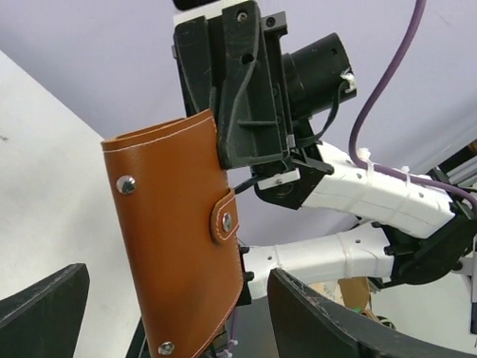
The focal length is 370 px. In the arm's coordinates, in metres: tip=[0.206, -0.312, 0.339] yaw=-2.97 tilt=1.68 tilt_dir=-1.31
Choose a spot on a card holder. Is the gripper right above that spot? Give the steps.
Card holder: at (174, 198)
Spot straight below the gripper: (175, 275)
Offset right in the image ≈ -0.016 m
Offset up in the image ≈ 0.018 m
Image right, in the arm's axes = (cos(yaw), sin(yaw)) = (cos(-2.97), sin(-2.97)) = (-0.985, -0.171)
Image up, in the arm's axes = (-sin(yaw), cos(yaw)) = (0.171, -0.985)
Move = offset right · image right + offset up · image up = -0.016 · (-0.985, -0.171) + 0.018 · (0.171, -0.985) = (0.019, -0.015) m
New position = tip + move = (0.206, -0.312) + (0.019, -0.015) = (0.225, -0.327) m
Distance to move = √(0.019² + (-0.015)²) = 0.024 m
Lined up (within 0.02 m)? 0.024 ≥ 0.02, so no
